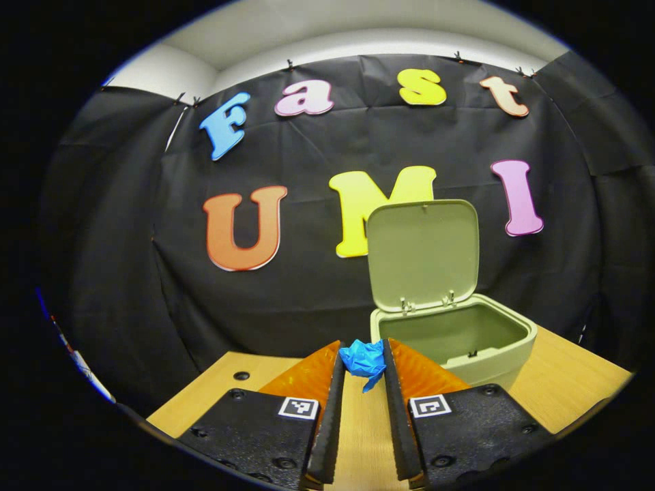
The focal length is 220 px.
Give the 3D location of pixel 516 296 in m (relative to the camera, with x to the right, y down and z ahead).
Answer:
(0.621, 0.197, 0.508)

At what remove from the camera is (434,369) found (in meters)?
0.084

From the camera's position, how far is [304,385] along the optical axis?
0.083 m

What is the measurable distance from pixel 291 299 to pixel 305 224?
277 mm

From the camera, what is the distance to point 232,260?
27.39 inches

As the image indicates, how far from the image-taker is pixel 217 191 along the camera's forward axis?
72.5 centimetres

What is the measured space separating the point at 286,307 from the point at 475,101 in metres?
1.113

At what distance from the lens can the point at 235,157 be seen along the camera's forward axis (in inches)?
28.82

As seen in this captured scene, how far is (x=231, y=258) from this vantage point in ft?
2.286

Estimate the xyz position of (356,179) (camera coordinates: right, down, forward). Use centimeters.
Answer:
(9.1, -25.5, 70.0)

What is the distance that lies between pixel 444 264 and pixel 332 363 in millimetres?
294

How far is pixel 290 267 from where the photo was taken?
0.684 meters

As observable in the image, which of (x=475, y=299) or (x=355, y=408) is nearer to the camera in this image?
(x=475, y=299)

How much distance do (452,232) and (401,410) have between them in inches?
13.04

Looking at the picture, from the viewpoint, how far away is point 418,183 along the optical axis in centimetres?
65.6

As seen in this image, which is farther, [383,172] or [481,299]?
[383,172]

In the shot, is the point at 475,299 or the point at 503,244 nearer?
the point at 475,299

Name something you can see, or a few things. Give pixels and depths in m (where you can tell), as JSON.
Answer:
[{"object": "olive garbage bin", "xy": [477, 351]}, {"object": "wooden desk", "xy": [565, 382]}, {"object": "blue crumpled paper", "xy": [363, 358], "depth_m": 0.116}]
